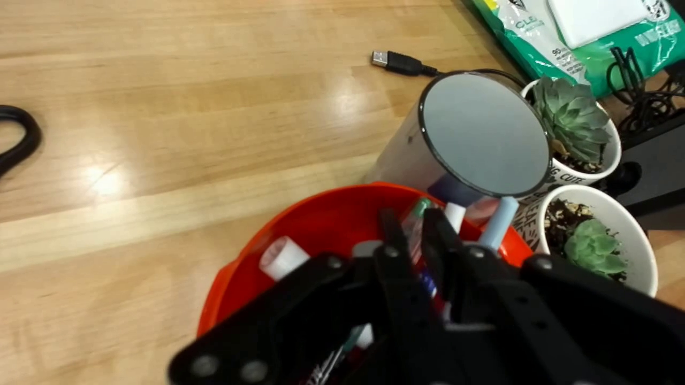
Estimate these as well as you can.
I need the depth offset of the point at x=328, y=26 relative to the point at x=61, y=124, please. In cm, please.
=> approx. 9.3 centimetres
From where this photo was taken, how far away is the point at x=194, y=359? In cm, please.
=> approx. 8.2 centimetres
How far is the point at x=463, y=86 from where the picture was taken? In cm, please.
=> approx. 20.1 centimetres
Need to know the nearer one: the point at x=569, y=217 or the point at x=502, y=288.
=> the point at x=502, y=288
Based on this photo, what's the distance between the point at x=194, y=359 and the point at x=569, y=217? In cm, please.
=> approx. 25.4 centimetres
